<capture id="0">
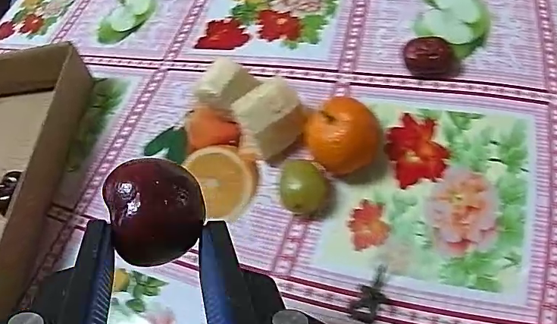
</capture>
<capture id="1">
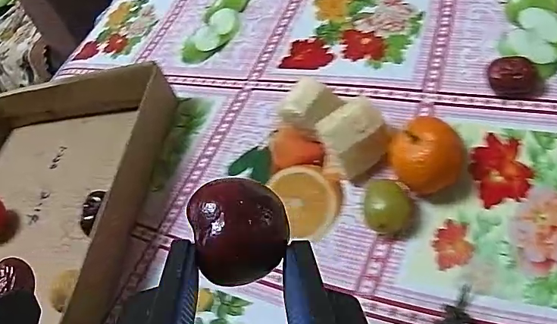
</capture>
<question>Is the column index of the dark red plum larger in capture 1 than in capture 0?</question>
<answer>yes</answer>
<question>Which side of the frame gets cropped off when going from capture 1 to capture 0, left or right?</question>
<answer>left</answer>
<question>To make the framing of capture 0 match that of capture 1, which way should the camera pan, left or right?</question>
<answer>left</answer>
